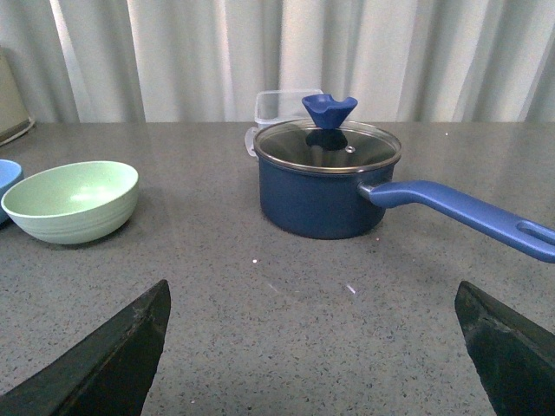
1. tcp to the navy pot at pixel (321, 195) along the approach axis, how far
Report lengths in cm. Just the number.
23.6
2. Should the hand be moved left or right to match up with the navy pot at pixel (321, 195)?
right
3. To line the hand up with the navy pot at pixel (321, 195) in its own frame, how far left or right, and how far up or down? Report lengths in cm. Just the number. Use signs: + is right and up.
[3.5, -9.1]
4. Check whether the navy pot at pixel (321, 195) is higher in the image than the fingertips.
yes
